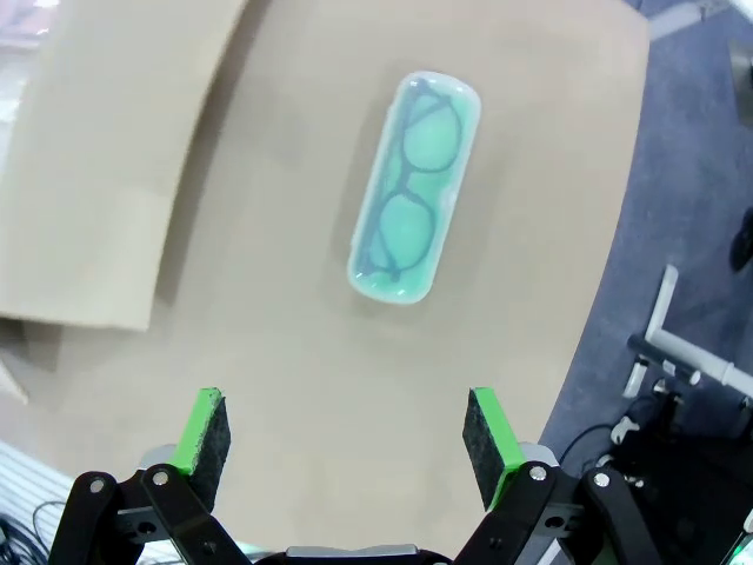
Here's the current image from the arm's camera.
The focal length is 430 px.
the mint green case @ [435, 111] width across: 2.5 inches
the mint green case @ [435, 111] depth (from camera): 10.8 inches
